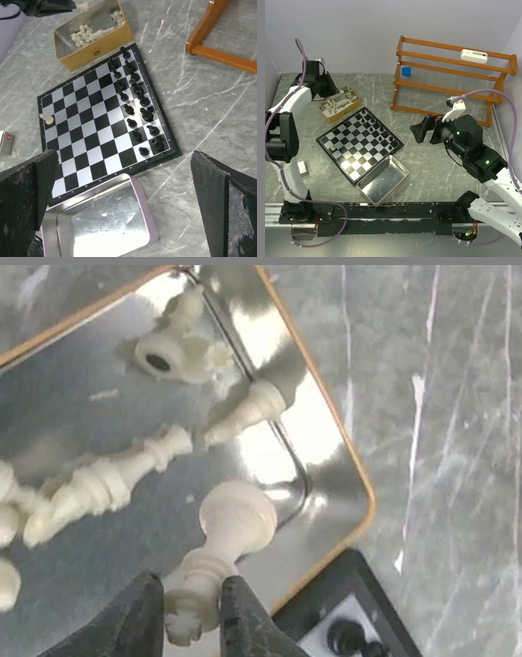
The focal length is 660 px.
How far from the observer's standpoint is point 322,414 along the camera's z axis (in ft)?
0.81

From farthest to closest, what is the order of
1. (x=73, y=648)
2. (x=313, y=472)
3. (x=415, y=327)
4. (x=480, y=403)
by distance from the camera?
(x=480, y=403), (x=415, y=327), (x=313, y=472), (x=73, y=648)

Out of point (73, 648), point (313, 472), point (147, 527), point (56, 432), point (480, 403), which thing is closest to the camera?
point (73, 648)

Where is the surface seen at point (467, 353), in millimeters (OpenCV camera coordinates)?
(99, -52, 331)

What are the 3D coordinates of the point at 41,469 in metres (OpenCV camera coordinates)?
(-0.079, 0.003, 0.233)

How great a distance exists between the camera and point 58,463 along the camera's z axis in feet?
0.78

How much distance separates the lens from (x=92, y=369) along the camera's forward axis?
241mm

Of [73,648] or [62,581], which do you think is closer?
[73,648]

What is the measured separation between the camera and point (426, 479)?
32.4cm

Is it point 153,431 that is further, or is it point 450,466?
point 450,466

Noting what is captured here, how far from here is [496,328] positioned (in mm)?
338

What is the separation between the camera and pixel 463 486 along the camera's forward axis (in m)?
0.34

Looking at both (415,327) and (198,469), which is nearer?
(198,469)

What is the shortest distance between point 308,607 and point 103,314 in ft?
0.47

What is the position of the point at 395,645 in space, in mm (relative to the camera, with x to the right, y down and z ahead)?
(61, 84, 299)

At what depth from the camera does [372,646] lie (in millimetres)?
293

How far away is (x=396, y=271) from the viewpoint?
30.7 centimetres

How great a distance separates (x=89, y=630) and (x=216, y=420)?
0.552 ft

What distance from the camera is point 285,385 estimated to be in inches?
10.08

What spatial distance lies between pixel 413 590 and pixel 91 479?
17.3 centimetres

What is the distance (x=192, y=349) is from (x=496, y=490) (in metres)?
0.19

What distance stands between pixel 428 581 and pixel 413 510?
0.122ft

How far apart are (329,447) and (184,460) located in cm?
5.7
